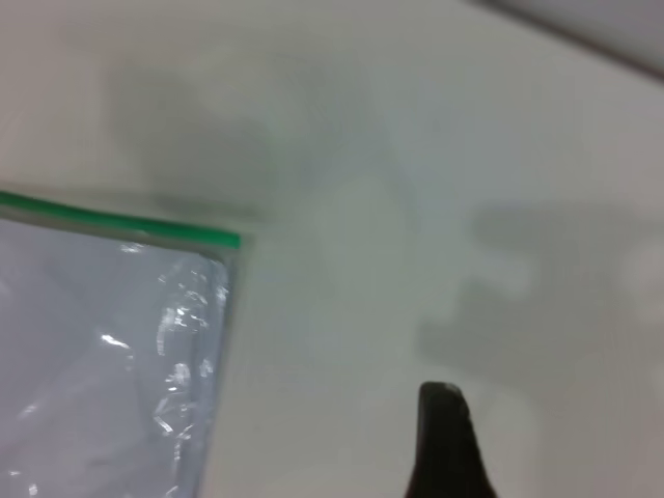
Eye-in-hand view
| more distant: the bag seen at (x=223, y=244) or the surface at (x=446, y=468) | the bag seen at (x=223, y=244) |
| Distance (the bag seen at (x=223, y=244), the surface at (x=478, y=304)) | 16.9 cm |
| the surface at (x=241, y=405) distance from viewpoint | 42.1 cm |
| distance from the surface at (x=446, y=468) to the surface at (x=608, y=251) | 32.9 cm |
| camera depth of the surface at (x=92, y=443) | 43.7 cm |
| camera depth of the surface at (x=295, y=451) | 41.6 cm |
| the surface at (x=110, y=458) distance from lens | 43.5 cm |
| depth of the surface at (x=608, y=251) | 38.3 cm |
